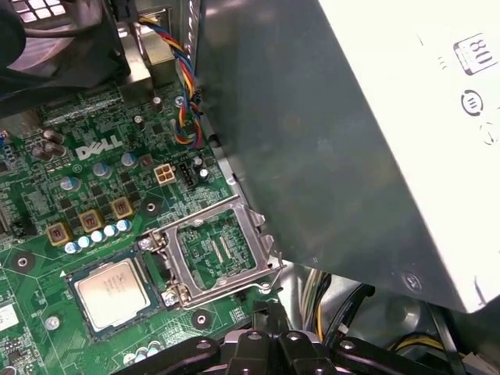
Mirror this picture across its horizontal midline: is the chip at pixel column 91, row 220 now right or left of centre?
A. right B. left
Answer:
B
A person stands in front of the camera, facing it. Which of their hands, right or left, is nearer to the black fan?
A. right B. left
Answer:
A
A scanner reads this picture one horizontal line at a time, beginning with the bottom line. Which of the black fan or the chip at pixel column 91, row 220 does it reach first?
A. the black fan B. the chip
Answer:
B
